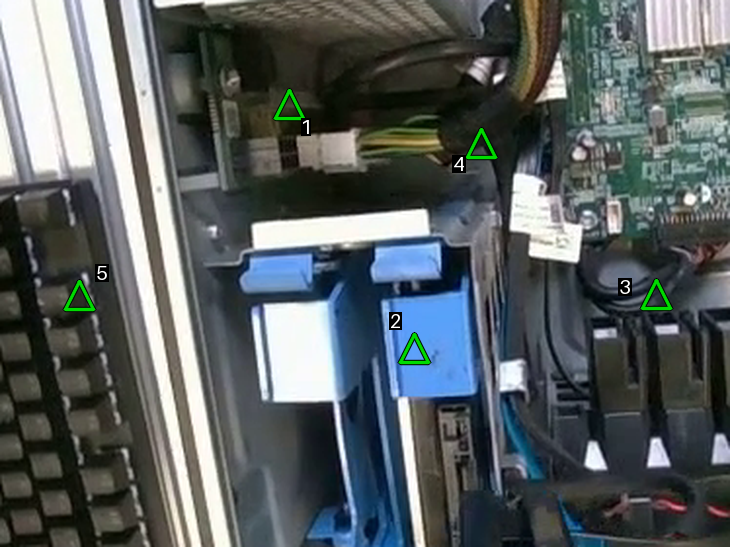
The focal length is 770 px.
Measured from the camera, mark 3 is 0.30 m away.
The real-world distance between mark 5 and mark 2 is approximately 0.22 m.
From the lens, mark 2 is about 0.19 m away.
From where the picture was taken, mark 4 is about 0.25 m away.
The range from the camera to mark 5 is 0.36 m.
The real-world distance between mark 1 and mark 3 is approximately 0.16 m.
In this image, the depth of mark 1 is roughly 0.24 m.
